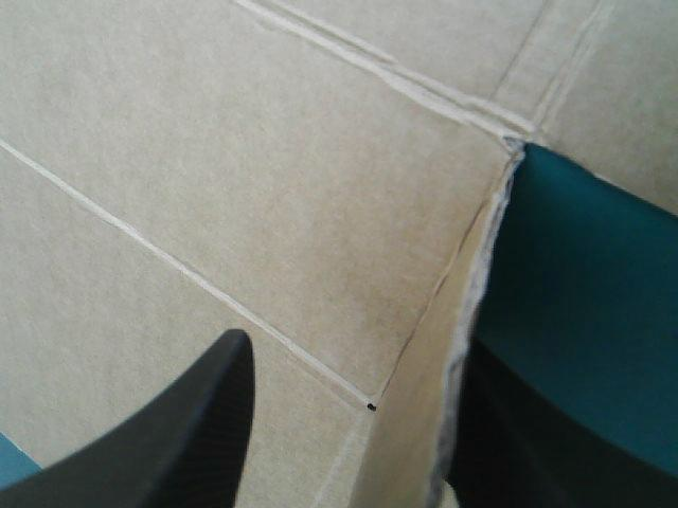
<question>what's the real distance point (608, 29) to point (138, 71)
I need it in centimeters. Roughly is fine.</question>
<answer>~14 centimeters</answer>
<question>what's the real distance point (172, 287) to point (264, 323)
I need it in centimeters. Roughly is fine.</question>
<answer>~5 centimeters</answer>
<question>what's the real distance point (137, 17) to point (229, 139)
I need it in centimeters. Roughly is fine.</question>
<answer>~5 centimeters</answer>
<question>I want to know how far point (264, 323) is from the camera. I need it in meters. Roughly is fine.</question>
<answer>Its depth is about 0.19 meters.</answer>
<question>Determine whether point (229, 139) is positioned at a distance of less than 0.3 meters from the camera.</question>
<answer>Yes.</answer>
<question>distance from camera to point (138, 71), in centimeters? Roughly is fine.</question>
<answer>That's 17 centimeters.</answer>
